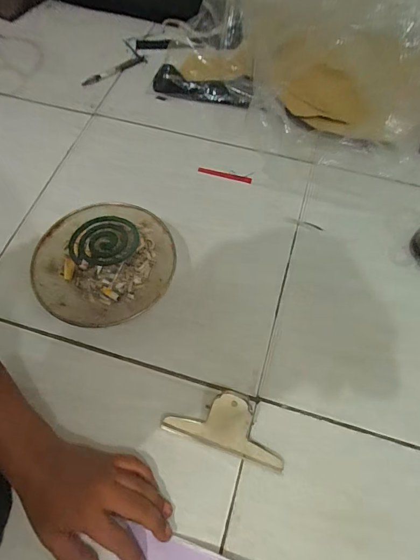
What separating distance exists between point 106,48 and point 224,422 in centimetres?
73.9

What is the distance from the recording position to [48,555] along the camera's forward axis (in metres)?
0.369

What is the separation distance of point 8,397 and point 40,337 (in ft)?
0.398

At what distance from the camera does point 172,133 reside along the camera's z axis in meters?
0.651

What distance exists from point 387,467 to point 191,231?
38.7 cm

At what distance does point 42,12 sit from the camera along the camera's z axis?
76.4 centimetres

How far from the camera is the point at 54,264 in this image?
48.3 cm

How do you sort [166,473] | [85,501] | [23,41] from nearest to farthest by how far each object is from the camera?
1. [85,501]
2. [166,473]
3. [23,41]

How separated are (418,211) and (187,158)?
37.7 centimetres

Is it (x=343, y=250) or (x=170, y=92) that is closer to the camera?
(x=343, y=250)

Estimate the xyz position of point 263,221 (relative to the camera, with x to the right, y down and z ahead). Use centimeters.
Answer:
(8.1, -8.8, 56.8)

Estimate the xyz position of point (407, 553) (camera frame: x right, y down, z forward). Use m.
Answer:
(0.199, 0.275, 0.377)

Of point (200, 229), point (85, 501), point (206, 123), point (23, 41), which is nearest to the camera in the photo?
point (85, 501)

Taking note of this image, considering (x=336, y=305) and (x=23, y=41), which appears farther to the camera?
(x=23, y=41)

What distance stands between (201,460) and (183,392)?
0.254ft

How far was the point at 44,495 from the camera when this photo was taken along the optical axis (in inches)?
14.02

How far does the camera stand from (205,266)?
1.732ft

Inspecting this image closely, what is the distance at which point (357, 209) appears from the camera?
57.6 cm

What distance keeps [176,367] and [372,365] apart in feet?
0.804

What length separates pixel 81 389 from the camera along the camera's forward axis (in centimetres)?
45.5

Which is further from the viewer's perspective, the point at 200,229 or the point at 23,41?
the point at 23,41

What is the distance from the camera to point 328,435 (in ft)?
1.422

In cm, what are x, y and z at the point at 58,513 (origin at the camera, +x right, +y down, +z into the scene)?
(-14.2, 22.0, 35.3)
